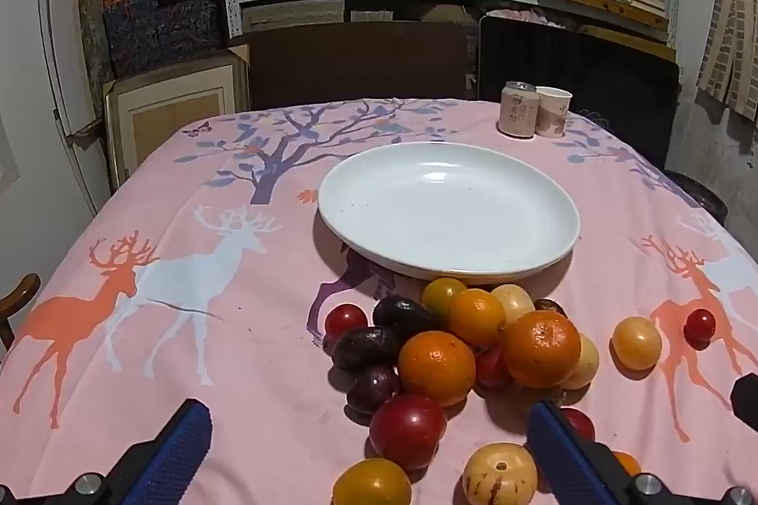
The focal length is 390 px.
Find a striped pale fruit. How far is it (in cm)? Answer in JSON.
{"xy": [500, 478], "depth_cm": 16.2}
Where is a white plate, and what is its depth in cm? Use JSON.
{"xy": [448, 208], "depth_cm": 38.9}
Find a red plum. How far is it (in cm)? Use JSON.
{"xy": [409, 431], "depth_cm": 18.3}
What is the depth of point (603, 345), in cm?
25.4
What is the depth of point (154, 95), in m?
1.19
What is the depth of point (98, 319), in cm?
28.1
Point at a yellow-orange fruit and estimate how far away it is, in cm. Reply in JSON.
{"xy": [371, 492], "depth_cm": 16.0}
